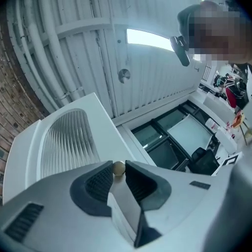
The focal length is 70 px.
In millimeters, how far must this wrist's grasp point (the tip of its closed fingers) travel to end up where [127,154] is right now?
23

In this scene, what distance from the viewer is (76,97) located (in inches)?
29.31

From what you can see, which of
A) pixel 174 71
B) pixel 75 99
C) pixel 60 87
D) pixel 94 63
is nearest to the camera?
pixel 60 87

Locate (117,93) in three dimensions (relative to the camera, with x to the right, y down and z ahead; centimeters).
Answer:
(-17.1, -67.5, 146.9)

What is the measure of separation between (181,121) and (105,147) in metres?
3.010

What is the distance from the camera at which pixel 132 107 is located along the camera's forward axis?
77.82 inches

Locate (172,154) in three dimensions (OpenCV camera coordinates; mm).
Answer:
(1287, 775, 1805)

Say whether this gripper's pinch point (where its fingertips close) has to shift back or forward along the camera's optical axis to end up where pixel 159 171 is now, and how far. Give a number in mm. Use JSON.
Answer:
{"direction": "back", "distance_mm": 39}

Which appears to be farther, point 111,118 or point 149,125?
point 149,125

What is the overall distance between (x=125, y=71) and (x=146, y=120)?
5.471 ft

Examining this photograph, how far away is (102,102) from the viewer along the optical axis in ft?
4.726

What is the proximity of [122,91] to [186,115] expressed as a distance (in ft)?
9.074

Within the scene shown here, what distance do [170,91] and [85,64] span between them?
2.726m

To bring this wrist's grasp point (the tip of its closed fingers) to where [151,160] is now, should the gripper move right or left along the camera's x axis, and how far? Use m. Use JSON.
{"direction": "right", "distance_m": 0.498}

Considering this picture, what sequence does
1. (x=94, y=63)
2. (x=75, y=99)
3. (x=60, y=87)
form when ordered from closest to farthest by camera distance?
(x=60, y=87) → (x=75, y=99) → (x=94, y=63)

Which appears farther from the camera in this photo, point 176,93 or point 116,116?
point 176,93

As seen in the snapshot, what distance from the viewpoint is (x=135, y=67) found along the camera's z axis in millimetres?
1239

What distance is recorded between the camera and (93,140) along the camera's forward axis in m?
0.142

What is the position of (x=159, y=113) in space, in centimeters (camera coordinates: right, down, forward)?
(115.4, -42.4, 244.1)

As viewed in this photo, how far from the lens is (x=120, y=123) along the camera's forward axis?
182.0 centimetres

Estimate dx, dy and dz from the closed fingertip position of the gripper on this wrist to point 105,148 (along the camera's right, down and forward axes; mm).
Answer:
(-36, -10, 24)

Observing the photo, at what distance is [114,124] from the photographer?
1748mm

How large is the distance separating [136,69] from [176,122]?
2.214 meters

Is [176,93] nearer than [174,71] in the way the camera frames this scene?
No

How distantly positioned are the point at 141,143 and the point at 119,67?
183.2 cm

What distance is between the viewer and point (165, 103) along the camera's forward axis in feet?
7.639

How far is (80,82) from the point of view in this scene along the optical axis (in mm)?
946
